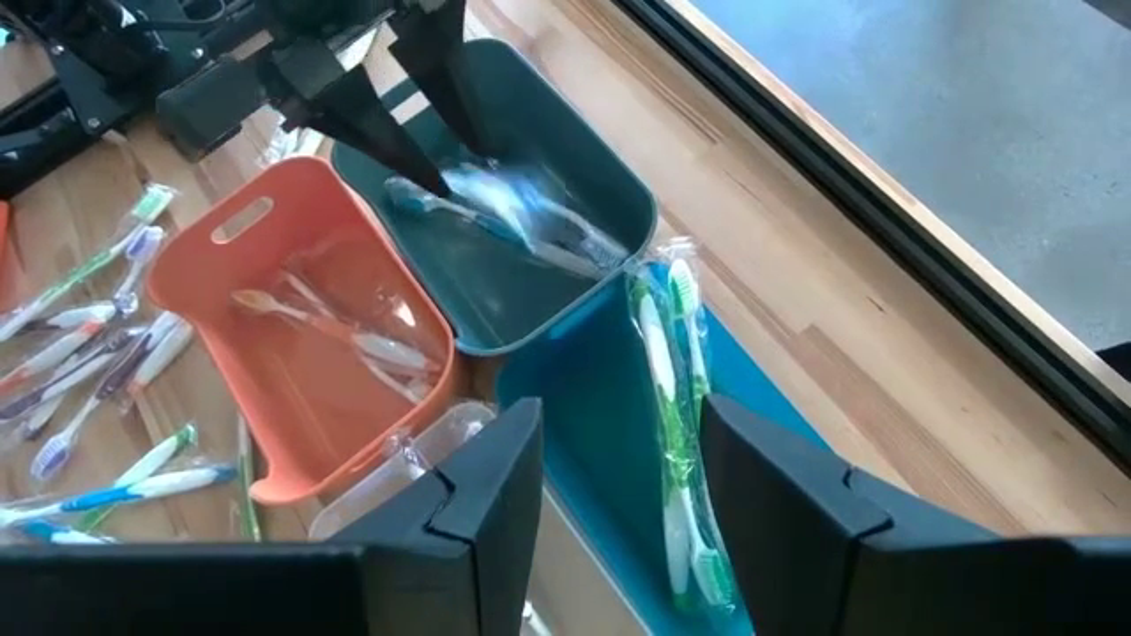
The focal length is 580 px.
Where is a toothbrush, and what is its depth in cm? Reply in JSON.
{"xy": [170, 484], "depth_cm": 39.8}
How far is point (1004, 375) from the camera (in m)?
0.349
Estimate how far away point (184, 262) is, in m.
0.382
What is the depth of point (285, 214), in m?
0.407
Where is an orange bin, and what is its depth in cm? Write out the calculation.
Position in the image: (292, 227)
Endpoints: (228, 383), (401, 263)
Apparent span = √((401 - 228)² + (383 - 263)²) = 211 px
Physical span ≈ 13.8 cm
Distance = focal length × physical span / apparent span = 580 × 13.8 / 211 = 37.9 cm
